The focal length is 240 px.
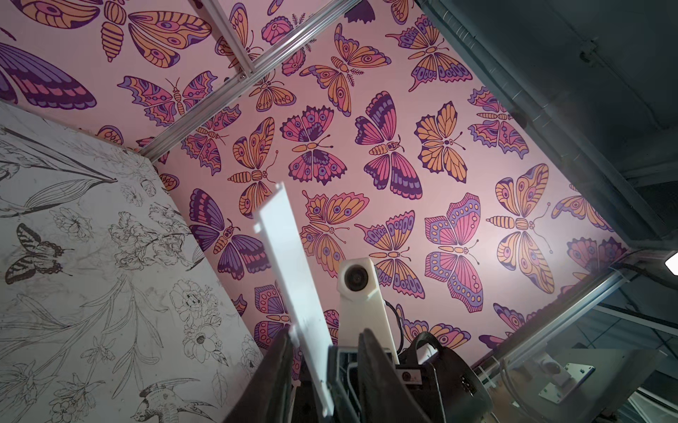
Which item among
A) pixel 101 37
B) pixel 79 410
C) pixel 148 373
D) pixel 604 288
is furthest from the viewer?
pixel 604 288

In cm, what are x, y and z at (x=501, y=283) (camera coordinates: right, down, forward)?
(46.3, 18.8, 63.1)

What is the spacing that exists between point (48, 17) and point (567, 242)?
3.875 ft

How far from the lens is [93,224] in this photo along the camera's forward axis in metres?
0.42

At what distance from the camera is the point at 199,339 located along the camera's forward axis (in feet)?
1.55

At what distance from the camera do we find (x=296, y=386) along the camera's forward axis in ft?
0.21

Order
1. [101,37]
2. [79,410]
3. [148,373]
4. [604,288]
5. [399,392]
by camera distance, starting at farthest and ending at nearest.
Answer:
[604,288]
[101,37]
[148,373]
[79,410]
[399,392]

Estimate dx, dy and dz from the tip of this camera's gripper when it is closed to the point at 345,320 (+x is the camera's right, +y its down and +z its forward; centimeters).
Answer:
(1.6, 4.1, 11.0)

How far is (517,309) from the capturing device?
24.49 inches

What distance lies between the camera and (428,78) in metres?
0.70

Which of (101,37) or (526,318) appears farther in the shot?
(526,318)

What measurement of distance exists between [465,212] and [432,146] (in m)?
0.20

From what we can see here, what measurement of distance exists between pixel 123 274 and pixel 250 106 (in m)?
0.53

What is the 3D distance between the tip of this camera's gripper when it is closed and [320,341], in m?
0.007

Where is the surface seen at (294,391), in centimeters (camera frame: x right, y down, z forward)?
(-0.9, 4.6, 6.4)

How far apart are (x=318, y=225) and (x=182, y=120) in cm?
51.5

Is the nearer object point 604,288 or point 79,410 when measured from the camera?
point 79,410

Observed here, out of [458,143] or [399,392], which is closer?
[399,392]

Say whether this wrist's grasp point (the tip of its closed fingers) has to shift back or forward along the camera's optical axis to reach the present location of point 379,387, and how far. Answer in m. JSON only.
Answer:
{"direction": "back", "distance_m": 0.029}

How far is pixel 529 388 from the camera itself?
0.59 metres

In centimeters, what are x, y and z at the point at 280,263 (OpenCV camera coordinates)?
(-1.4, 1.6, 7.4)

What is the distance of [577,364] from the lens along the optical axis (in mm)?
536

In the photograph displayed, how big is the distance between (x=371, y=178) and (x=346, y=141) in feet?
0.42

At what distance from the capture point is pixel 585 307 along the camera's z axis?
0.57 meters

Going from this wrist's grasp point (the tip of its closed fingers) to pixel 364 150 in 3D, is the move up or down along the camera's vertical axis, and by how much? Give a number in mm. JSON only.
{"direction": "up", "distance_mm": 208}

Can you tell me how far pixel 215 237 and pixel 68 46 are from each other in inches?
18.73

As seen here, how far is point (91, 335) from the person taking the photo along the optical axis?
0.32 meters
